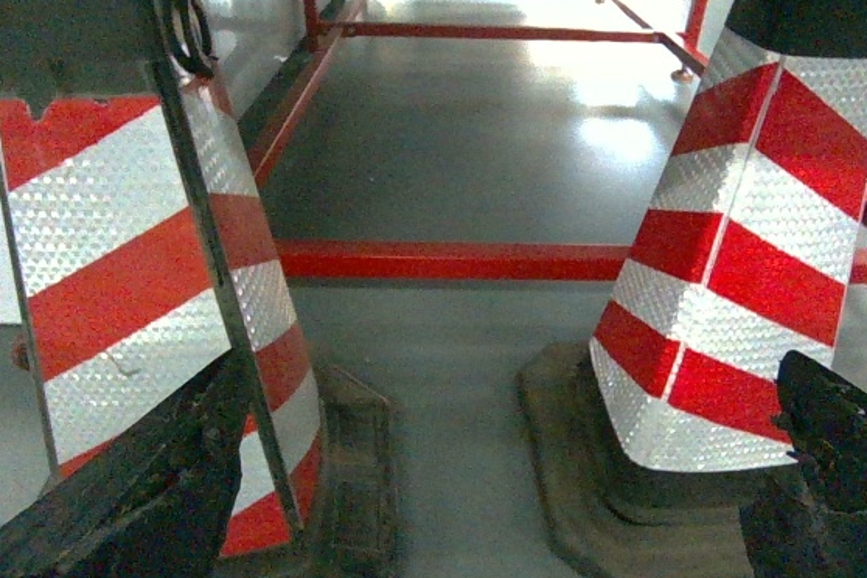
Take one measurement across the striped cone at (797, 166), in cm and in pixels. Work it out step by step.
Real size ≈ 16.2 cm
Opposite edges: (686, 120), (865, 195)
Size in the image = sqrt((865 - 686)^2 + (195 - 120)^2) = 194 px
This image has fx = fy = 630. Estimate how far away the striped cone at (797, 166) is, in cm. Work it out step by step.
Depth = focal length * real size / size in the image = 630 * 16.2 / 194 = 52.6 cm
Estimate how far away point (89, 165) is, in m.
0.40
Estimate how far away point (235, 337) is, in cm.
45.4
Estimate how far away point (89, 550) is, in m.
0.06
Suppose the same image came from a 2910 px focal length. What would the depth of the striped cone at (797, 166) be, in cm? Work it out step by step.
Depth = focal length * real size / size in the image = 2910 * 16.2 / 194 = 243.0 cm
